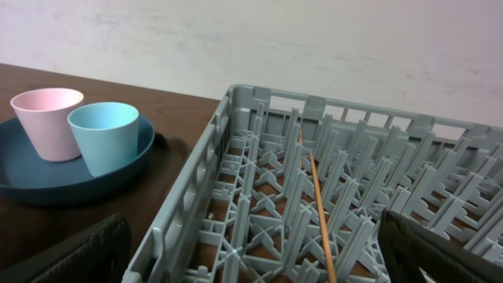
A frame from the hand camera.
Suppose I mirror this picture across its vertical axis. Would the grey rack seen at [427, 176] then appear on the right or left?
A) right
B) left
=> B) left
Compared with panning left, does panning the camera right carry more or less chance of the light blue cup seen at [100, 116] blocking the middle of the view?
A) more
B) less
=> B) less
